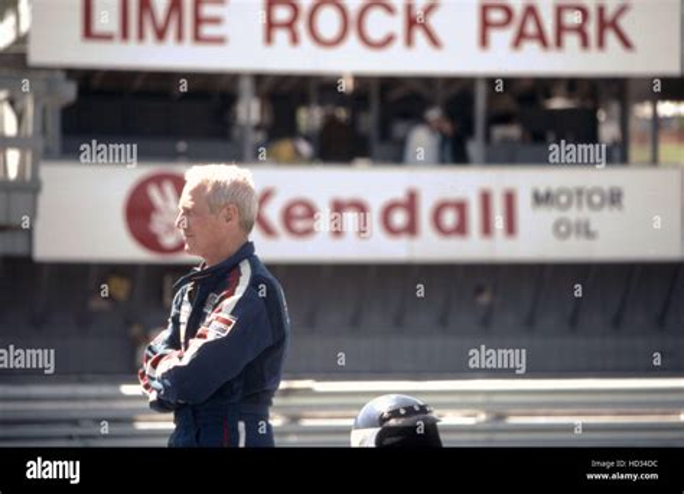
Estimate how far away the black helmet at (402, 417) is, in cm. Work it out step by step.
Edges: (353, 420), (439, 420)
Actual size ≈ 24.2 cm
Size in the image = 439 - 353 = 86 px
Focal length ≈ 1730 px
Depth = focal length × actual size / size in the image = 1730 × 24.2 / 86 = 486.8 cm
